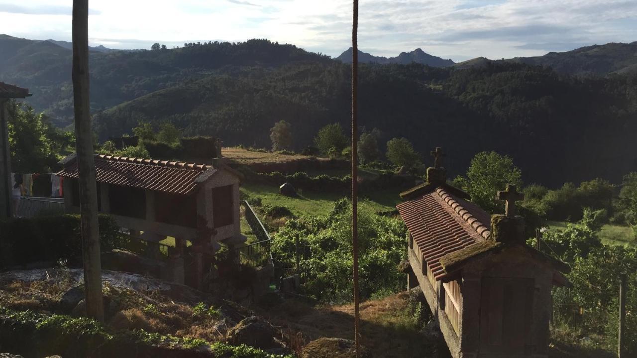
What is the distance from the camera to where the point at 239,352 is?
7227mm

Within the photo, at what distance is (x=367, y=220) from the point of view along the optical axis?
23.6 meters

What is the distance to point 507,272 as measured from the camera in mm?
8195

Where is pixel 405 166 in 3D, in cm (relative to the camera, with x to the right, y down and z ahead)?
(1069, -158, 5872)

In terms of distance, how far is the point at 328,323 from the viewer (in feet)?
43.7

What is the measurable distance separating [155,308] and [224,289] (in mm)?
4913

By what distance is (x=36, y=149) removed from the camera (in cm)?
3484

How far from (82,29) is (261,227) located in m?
15.6

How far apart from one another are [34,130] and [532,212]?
116ft

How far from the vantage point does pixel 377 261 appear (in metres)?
19.1

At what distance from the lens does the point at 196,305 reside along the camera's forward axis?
10.7m

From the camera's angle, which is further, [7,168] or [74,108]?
[7,168]

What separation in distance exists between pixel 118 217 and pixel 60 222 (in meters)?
2.96

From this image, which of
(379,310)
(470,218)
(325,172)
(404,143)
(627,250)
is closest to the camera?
(470,218)

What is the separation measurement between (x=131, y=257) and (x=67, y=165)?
5.12m

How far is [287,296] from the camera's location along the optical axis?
17.0m

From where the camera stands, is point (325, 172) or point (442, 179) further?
point (325, 172)

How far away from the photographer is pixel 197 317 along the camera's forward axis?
1006 cm

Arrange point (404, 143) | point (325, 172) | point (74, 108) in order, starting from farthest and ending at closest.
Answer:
point (404, 143)
point (325, 172)
point (74, 108)

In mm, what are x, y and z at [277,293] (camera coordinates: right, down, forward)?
(-1404, 3915, 16406)

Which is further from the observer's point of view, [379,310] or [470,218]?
[379,310]

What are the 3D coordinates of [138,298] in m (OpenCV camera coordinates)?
(-3.91, 2.61, 10.44)

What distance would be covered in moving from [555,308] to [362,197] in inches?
1109
